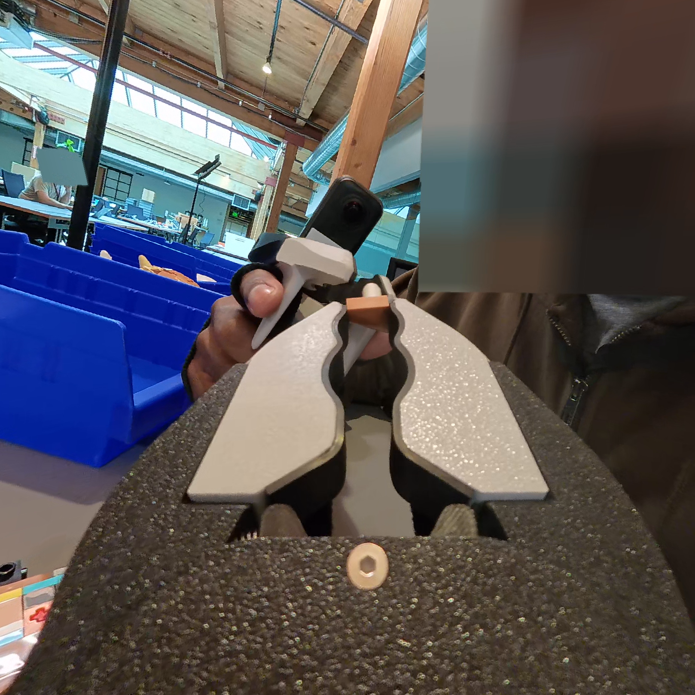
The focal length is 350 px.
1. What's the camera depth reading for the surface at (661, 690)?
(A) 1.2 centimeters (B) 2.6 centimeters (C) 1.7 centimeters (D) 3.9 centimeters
(D)
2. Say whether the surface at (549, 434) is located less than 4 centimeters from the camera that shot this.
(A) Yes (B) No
(B)
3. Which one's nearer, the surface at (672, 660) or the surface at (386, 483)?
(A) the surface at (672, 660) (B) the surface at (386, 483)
(A)
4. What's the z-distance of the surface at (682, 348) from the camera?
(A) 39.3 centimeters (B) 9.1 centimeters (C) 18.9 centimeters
(C)
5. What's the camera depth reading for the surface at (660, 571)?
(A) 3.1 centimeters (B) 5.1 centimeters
(B)
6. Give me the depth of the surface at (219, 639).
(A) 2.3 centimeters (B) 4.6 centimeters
(B)
